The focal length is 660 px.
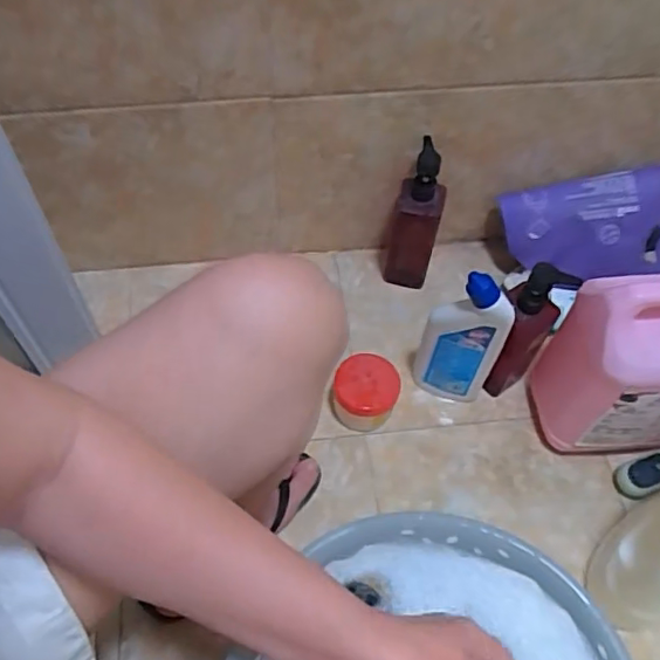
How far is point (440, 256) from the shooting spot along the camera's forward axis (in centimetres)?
82.7

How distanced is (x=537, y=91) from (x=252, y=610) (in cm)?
55.2

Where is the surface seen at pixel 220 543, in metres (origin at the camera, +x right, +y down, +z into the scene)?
(-0.055, 0.107, 0.330)

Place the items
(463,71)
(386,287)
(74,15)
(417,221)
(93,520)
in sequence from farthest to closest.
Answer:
(386,287), (417,221), (463,71), (74,15), (93,520)

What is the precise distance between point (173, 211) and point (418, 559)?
1.437 ft

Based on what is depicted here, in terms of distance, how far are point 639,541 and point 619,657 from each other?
0.18m

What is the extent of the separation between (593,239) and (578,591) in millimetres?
417

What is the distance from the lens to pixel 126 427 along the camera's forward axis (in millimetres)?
333

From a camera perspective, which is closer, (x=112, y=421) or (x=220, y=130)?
(x=112, y=421)

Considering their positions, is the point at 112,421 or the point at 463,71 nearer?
the point at 112,421

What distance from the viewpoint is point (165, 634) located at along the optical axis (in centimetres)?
63.2

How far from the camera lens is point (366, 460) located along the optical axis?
0.74m

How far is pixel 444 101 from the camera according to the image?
2.097 ft

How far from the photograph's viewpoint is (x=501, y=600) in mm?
489

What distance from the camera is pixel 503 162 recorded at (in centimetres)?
73.2

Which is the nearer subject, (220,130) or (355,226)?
(220,130)

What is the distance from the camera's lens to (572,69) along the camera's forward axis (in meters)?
0.64

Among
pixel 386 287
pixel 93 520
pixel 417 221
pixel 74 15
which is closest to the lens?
pixel 93 520

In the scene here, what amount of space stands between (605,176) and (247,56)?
1.409 ft

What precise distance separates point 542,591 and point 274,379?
27.9 cm

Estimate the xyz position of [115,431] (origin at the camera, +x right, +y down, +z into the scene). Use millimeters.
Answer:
(-107, 51, 328)

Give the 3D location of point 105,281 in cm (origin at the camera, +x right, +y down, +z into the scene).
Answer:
(-26.5, -5.7, 77.6)

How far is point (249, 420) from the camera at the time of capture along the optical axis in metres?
0.37
